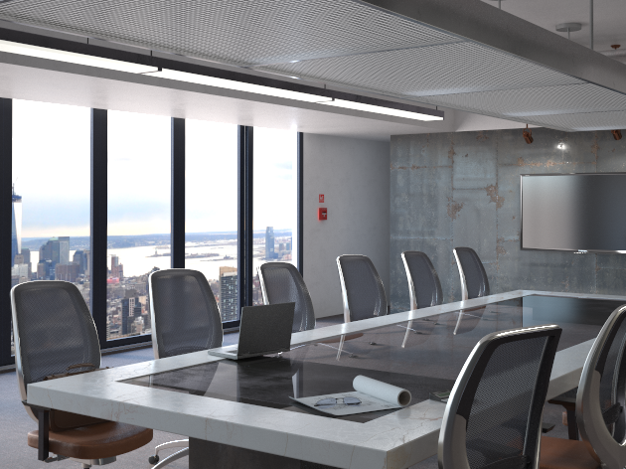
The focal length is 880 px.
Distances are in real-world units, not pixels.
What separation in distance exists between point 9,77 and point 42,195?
2.14 m

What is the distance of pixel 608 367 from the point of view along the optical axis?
3.87 metres

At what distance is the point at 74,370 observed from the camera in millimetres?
4568

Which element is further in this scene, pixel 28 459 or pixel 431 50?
pixel 28 459

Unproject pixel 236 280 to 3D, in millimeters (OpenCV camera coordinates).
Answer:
(-947, 573, 11078)

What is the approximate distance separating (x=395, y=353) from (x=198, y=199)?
19.7 feet

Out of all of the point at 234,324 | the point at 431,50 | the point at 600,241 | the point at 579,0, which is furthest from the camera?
the point at 234,324

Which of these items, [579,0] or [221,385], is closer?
[221,385]

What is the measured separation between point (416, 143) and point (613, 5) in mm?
4441

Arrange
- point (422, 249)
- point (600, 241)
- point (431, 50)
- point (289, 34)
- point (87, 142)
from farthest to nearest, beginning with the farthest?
point (422, 249) → point (600, 241) → point (87, 142) → point (431, 50) → point (289, 34)

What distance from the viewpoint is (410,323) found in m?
6.08

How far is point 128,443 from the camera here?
4.27 m

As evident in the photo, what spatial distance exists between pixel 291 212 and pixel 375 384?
8.20 meters

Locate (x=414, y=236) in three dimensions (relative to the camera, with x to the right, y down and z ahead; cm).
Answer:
(139, 3, 1195)

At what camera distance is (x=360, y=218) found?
1313cm

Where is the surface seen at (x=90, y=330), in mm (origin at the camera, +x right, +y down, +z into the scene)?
(-1161, 500, 4680)

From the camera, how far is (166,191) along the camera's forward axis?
1007 cm

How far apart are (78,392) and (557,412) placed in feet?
13.3

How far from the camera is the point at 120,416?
3.67 metres

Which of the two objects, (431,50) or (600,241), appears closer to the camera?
(431,50)

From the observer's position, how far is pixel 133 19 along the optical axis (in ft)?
11.8

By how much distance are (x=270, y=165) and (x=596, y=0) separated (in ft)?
16.7

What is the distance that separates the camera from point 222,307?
1087 cm
